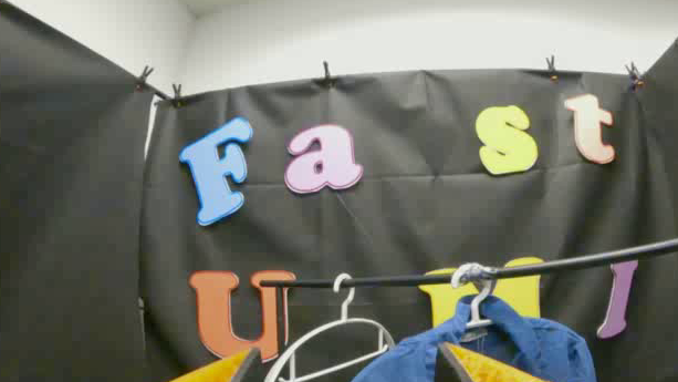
**Please report the distance between the lens and the black rail at (x=587, y=260). (in m) Round it. Use a full sentence.**
Judging by eye, the black rail at (x=587, y=260) is 0.32 metres from the camera.

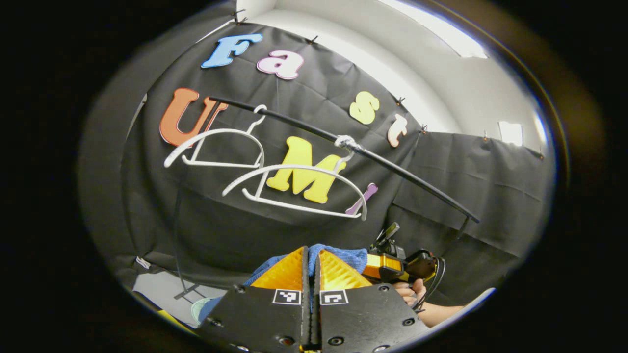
**Please report the distance between the lens and the surface at (x=222, y=143). (in m) Round it. Use a full sentence.**
Judging by eye, the surface at (x=222, y=143) is 0.53 metres from the camera.

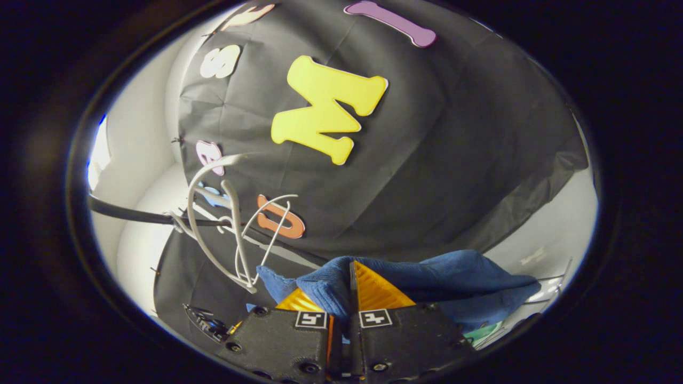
**Please report the distance between the lens and the surface at (x=308, y=79). (in m) Round it. Use a full sentence.**
Judging by eye, the surface at (x=308, y=79) is 0.37 metres from the camera.

